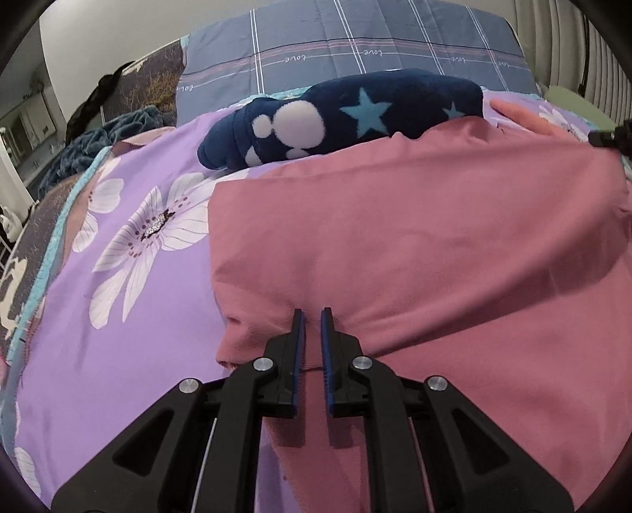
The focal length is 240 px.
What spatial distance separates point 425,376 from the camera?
3.55 inches

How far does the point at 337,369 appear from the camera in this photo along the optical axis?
78mm

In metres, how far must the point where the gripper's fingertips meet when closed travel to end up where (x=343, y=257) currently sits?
0.039

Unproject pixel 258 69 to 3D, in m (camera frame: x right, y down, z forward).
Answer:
(-0.171, -0.573, 0.569)

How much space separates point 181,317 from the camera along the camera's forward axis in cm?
13.6

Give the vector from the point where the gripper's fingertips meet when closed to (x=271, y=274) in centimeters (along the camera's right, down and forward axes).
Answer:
(-2.4, -2.5, 0.4)

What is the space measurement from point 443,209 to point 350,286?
0.082m

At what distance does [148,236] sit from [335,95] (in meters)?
0.265

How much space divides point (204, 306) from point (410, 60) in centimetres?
90.6

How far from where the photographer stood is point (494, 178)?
0.478ft

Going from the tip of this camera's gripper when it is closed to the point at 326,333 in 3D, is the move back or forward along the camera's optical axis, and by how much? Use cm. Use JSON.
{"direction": "back", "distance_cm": 3.1}

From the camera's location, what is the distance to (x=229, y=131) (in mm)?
276

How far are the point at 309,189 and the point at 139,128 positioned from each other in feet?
2.693

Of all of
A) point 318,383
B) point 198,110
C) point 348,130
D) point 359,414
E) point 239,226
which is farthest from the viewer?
point 198,110

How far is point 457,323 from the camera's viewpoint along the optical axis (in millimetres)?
100

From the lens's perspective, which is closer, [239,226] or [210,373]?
[210,373]

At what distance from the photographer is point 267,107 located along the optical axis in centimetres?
25.6

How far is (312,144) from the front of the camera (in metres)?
0.264

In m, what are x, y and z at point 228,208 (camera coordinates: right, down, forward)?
(-0.064, -0.036, 0.170)

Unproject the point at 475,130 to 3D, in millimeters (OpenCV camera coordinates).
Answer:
(171, -134, 190)

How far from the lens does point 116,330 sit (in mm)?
151

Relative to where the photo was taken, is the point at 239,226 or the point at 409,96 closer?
the point at 239,226

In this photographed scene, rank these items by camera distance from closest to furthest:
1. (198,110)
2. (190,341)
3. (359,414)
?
1. (359,414)
2. (190,341)
3. (198,110)

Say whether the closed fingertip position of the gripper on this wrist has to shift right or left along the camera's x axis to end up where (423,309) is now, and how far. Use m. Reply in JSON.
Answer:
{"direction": "right", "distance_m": 0.053}

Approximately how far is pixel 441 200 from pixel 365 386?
0.130 m

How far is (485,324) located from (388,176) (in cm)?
12.3

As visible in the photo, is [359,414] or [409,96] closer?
[359,414]
